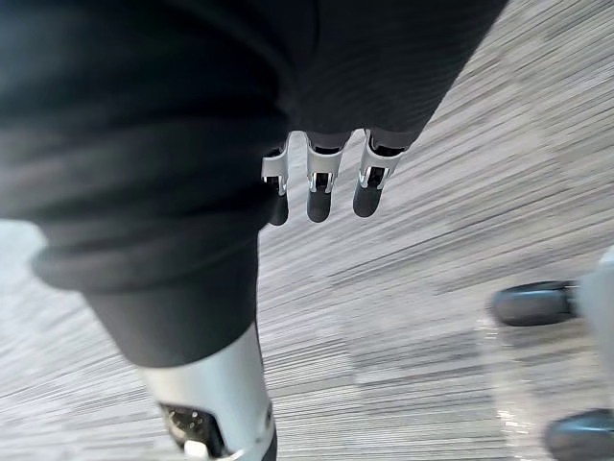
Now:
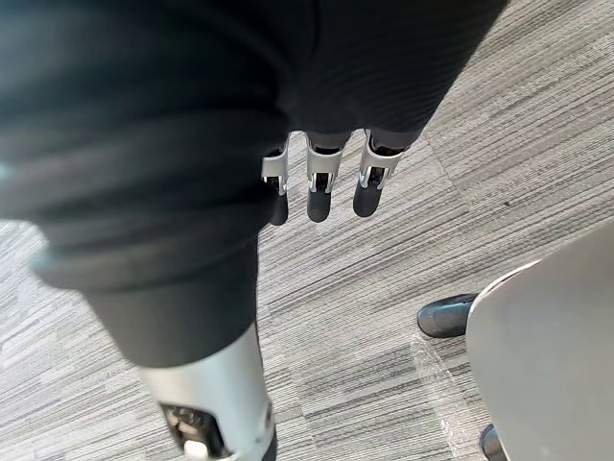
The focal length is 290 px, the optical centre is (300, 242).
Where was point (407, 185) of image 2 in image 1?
[497, 157]
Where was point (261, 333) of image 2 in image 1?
[320, 301]
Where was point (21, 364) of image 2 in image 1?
hidden
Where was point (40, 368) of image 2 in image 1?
hidden
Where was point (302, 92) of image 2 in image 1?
on the gripper
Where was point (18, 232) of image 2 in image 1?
hidden
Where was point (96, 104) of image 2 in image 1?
on the gripper
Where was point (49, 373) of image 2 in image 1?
hidden
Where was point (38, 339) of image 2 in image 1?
hidden
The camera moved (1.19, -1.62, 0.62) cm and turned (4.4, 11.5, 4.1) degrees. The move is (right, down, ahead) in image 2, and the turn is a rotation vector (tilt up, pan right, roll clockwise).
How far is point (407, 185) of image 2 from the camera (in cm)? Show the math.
Same point in image 1: (497, 157)
Lens distortion: small
Without the rotation = (497, 157) rotated by (-4.4, -11.5, -4.1) degrees = (414, 178)
Parallax in x = 414 - 407 = 7 px, too small to triangulate
Estimated depth ≈ 58.3 cm
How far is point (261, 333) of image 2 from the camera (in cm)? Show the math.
Same point in image 1: (320, 301)
Lens distortion: small
Without the rotation = (320, 301) rotated by (-4.4, -11.5, -4.1) degrees = (266, 325)
Parallax in y = 325 - 333 = -8 px, too small to triangulate
Estimated depth ≈ 67.7 cm
